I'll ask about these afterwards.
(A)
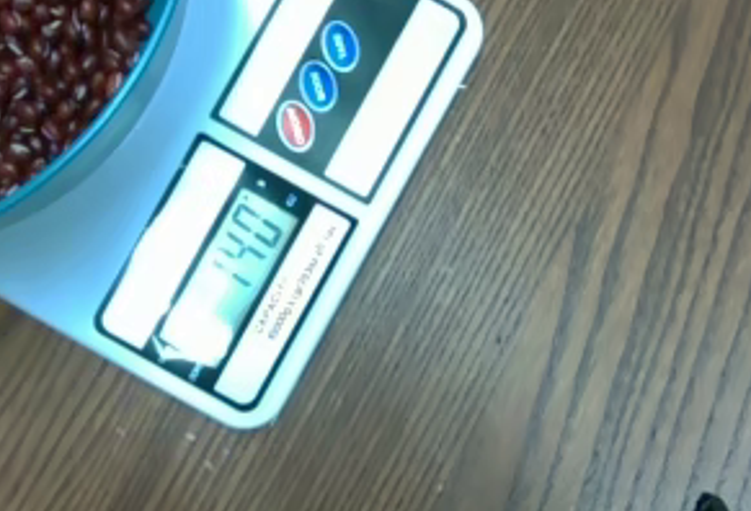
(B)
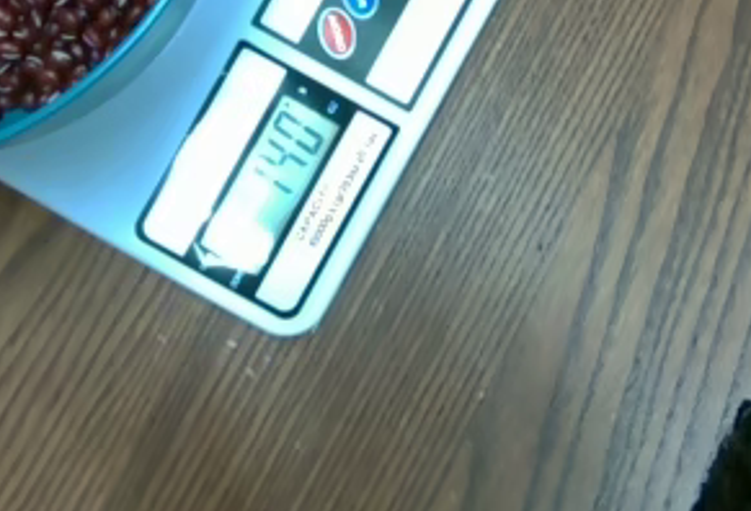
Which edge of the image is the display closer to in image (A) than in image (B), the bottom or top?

bottom

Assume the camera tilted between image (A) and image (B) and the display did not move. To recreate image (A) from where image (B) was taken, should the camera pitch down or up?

up

